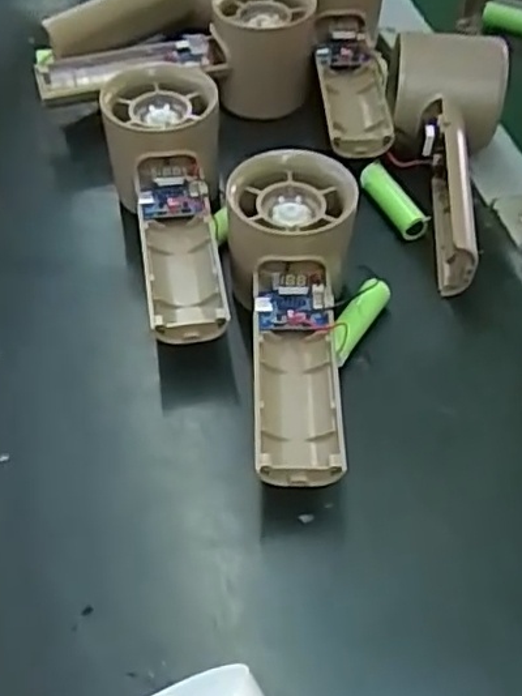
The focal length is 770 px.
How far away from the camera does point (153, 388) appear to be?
342 mm

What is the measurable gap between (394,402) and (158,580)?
13.1cm

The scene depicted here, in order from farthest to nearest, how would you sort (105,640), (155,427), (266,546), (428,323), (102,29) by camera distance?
(102,29) → (428,323) → (155,427) → (266,546) → (105,640)

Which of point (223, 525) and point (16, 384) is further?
point (16, 384)

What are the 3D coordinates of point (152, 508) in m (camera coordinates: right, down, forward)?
(-0.044, 0.065, 0.303)

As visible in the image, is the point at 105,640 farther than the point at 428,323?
No

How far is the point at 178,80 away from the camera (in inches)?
15.92

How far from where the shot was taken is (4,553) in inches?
11.44

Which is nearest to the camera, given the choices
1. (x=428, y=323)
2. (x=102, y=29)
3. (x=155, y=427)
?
(x=155, y=427)

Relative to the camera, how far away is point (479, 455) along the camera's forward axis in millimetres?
326

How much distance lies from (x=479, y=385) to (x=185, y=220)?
0.158 m

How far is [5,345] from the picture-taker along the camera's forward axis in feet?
1.189

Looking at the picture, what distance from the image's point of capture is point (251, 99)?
0.475 m

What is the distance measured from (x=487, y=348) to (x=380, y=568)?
123 mm

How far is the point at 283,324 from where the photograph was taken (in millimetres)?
332

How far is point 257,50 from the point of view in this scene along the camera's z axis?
1.468 feet

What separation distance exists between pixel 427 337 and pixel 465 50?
15.4cm

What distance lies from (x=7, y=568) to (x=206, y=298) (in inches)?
5.63

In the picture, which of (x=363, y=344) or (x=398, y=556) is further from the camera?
(x=363, y=344)

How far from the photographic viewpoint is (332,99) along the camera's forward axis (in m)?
0.450

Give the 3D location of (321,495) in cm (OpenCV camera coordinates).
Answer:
(2.4, 6.0, 30.5)

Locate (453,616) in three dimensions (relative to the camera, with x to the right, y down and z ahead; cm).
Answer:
(7.3, 10.2, 28.1)

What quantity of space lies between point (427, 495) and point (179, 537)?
10.4cm
